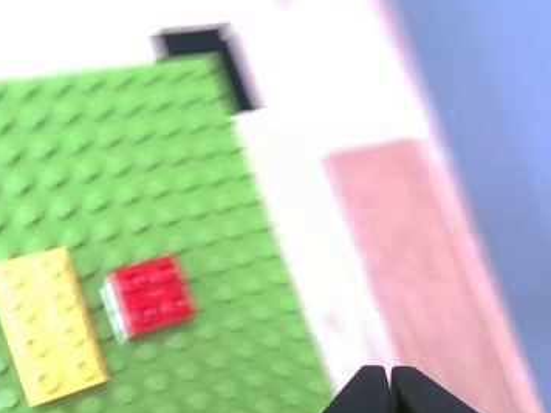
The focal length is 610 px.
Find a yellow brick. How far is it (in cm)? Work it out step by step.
Pixel: (39, 299)
Opposite edges: (24, 258), (69, 393)
Size in the image = sqrt((69 - 24)^2 + (393 - 258)^2) = 142 px
True size ≈ 6.4 cm
Depth = focal length * true size / size in the image = 610 * 6.4 / 142 = 27.5 cm
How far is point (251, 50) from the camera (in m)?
0.370
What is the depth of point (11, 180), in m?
0.293
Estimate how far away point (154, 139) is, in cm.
33.1
